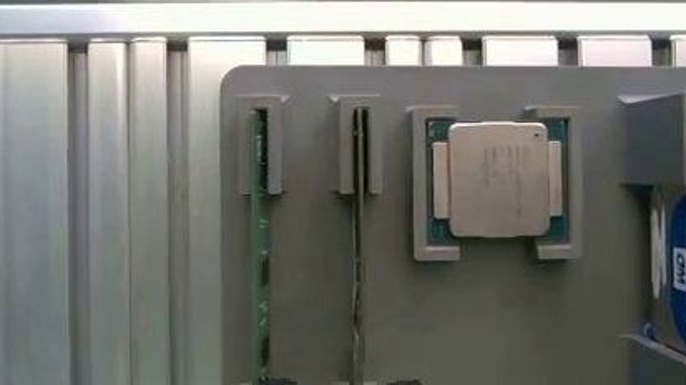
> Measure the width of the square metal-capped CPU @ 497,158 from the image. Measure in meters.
0.038 meters
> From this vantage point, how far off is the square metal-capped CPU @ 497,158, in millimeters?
244 millimeters
